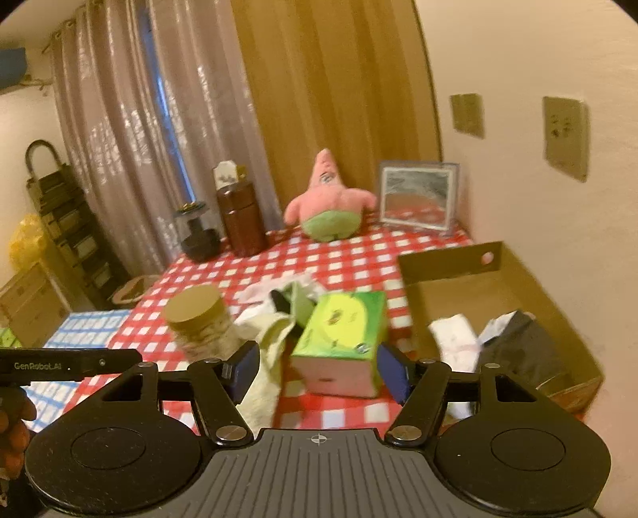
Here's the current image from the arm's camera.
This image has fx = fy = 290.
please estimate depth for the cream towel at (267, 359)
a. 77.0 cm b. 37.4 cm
b.
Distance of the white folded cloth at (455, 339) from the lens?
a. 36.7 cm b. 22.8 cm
a.
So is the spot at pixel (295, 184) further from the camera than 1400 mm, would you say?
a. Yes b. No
b.
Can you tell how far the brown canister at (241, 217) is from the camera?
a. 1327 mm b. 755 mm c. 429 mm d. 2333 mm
b.
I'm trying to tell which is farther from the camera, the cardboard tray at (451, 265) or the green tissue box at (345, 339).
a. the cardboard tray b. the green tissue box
a.
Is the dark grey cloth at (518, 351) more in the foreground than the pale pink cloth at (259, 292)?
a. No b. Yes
b.
